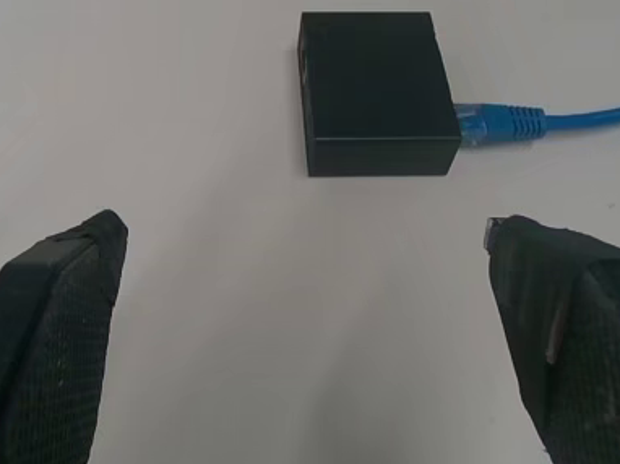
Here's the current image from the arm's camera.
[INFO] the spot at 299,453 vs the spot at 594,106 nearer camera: the spot at 299,453
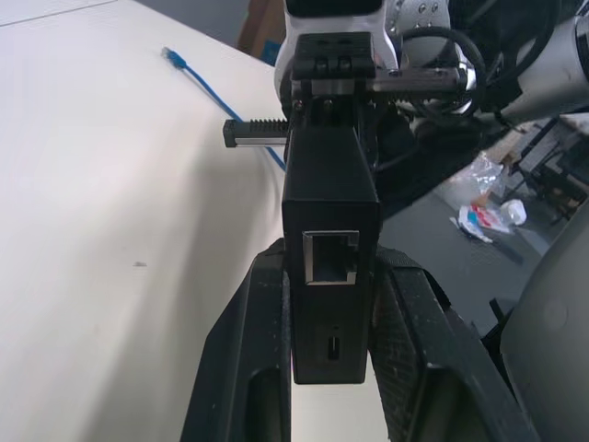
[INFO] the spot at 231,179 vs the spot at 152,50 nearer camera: the spot at 231,179
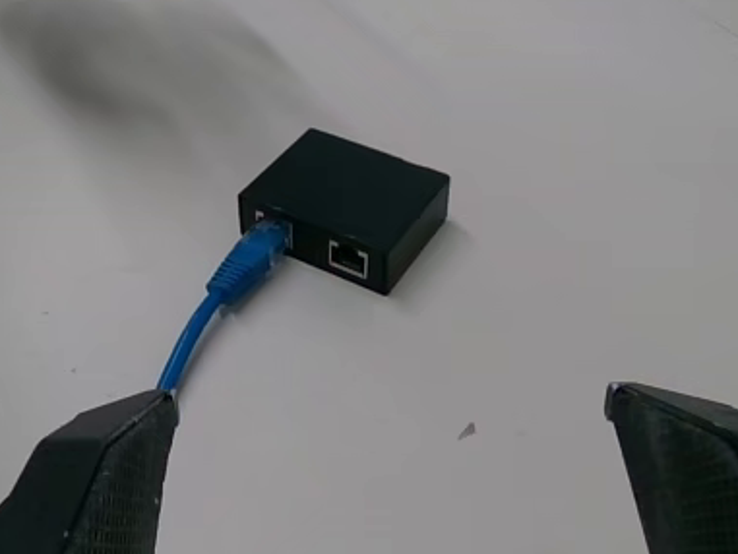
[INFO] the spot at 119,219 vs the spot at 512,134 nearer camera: the spot at 119,219
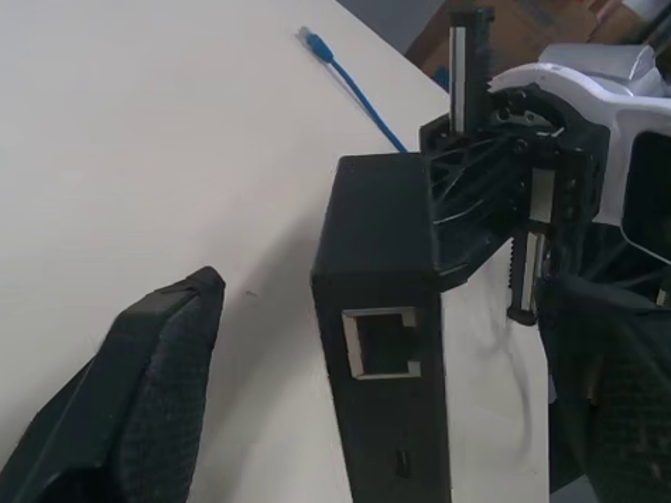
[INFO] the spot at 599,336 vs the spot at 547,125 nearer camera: the spot at 599,336
